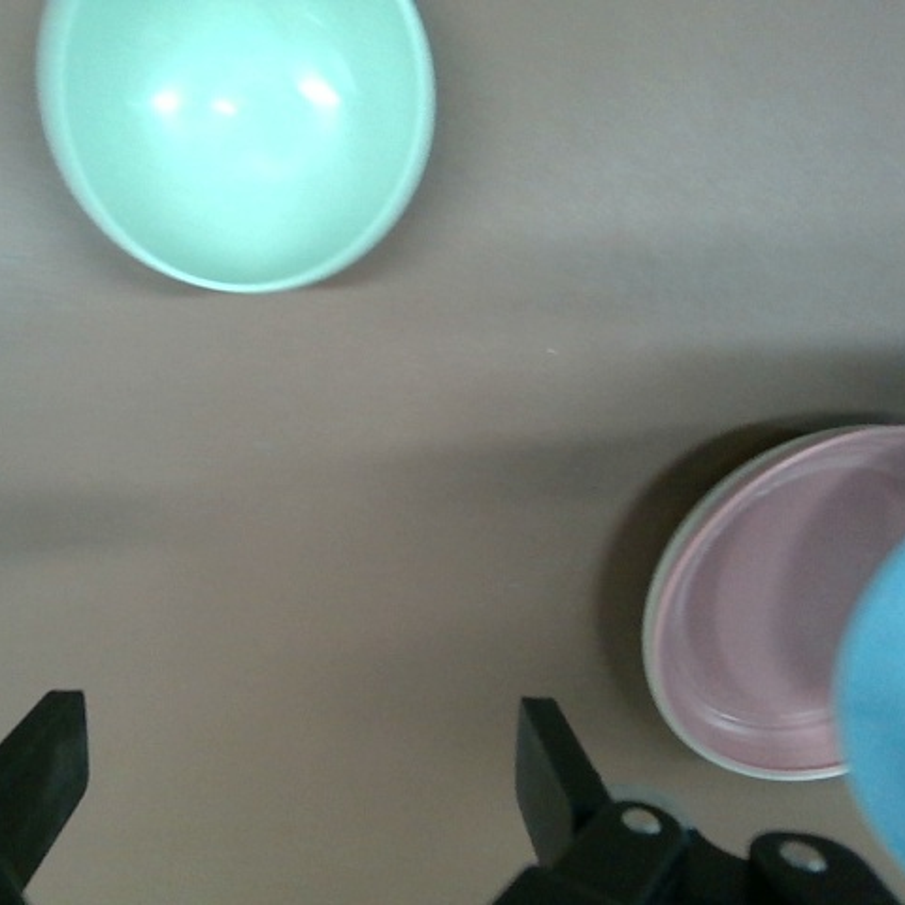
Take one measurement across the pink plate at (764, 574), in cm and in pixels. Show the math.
Physical size ~ 17.9 cm
Opposite edges: (715, 761), (843, 428)
Size in pixels = sqrt((843 - 715)**2 + (761 - 428)**2) = 357 px
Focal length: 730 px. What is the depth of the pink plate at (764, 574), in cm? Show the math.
Distance from the camera = focal length * physical size / size in pixels = 730 * 17.9 / 357 = 36.6 cm
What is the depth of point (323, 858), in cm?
41.0
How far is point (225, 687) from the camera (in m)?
0.377
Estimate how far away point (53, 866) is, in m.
0.399
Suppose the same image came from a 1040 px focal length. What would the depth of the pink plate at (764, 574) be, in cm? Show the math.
Distance from the camera = focal length * physical size / size in pixels = 1040 * 17.9 / 357 = 52.1 cm
